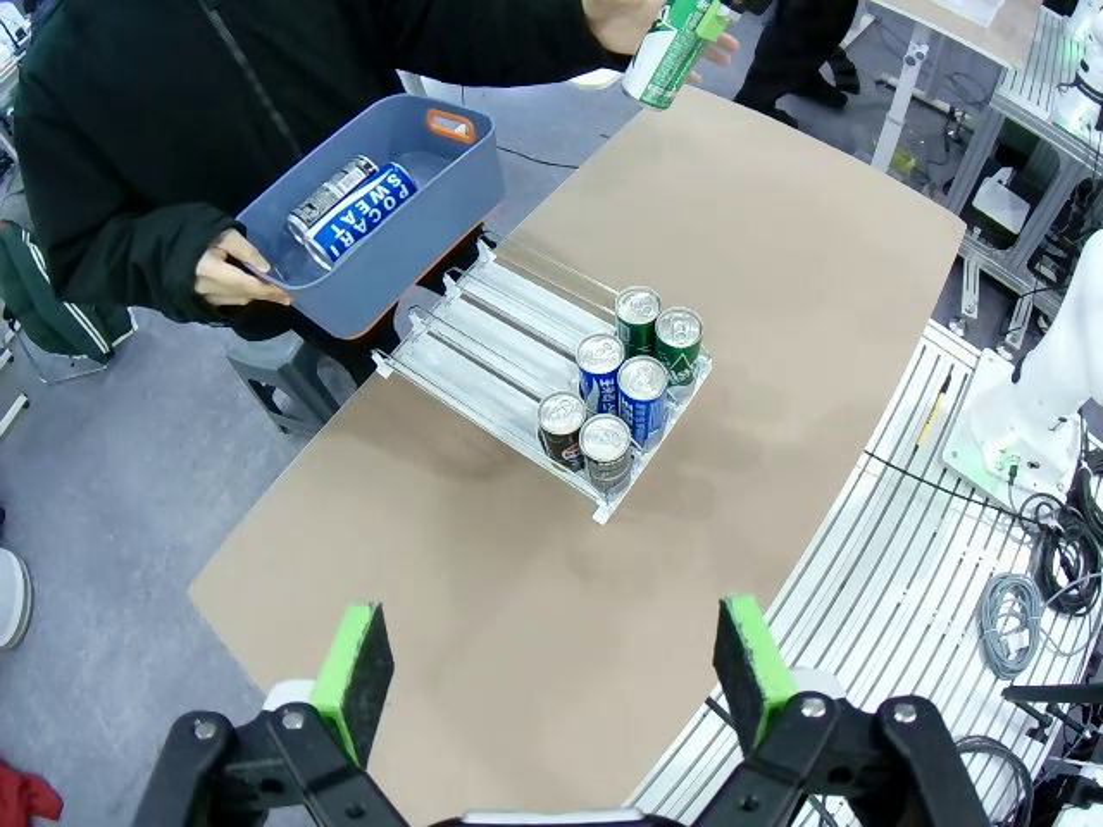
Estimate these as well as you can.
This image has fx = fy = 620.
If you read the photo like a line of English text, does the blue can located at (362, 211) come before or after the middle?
before
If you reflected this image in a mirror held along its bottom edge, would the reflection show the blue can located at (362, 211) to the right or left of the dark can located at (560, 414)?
left
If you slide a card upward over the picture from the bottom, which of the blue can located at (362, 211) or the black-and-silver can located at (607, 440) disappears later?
the blue can
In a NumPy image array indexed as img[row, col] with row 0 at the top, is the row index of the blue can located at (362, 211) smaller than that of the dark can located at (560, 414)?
yes
